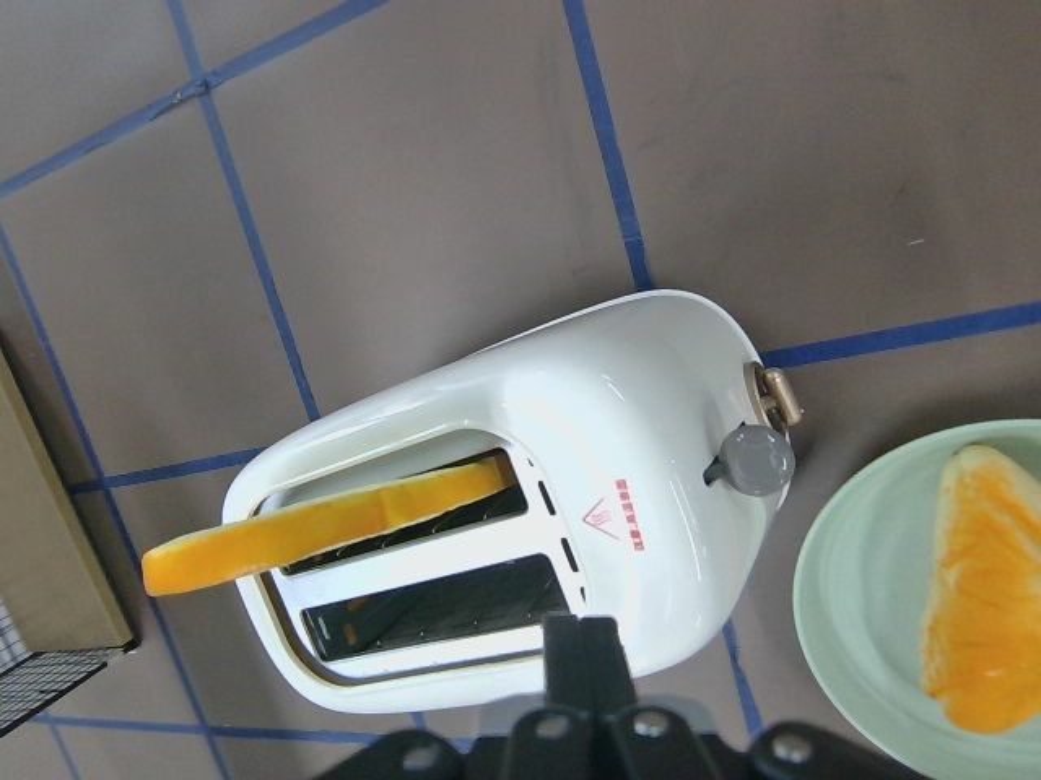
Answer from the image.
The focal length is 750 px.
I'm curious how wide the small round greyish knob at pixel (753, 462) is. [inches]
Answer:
0.9 in
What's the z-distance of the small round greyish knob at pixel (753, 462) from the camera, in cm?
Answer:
25.0 cm
